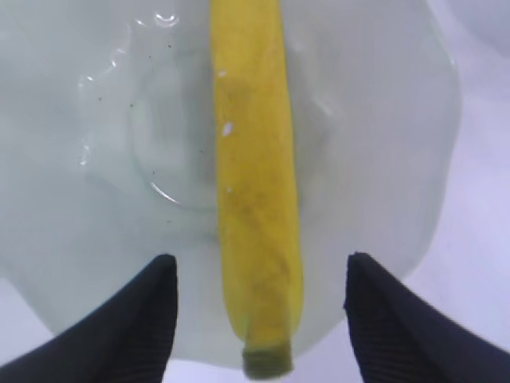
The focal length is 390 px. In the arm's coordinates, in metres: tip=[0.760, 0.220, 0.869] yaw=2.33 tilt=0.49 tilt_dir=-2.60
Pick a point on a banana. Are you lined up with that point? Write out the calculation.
Banana: at (257, 193)
Where the gripper would land: (251, 267)
Offset right in the image ≈ 0.004 m
Offset up in the image ≈ 0.031 m
Image right, in the arm's axes = (cos(yaw), sin(yaw)) = (cos(2.33), sin(2.33)) = (-0.688, 0.725)
Image up, in the arm's axes = (-sin(yaw), cos(yaw)) = (-0.725, -0.688)
Move = offset right × image right + offset up × image up = 0.004 × (-0.688, 0.725) + 0.031 × (-0.725, -0.688) = (-0.025, -0.018) m
Target = tip + move = (0.760, 0.220) + (-0.025, -0.018) = (0.735, 0.202) m
Length of the move = √((-0.025)² + (-0.018)²) = 0.031 m
Lined up (within 0.02 m)? 0.031 ≥ 0.02, so no
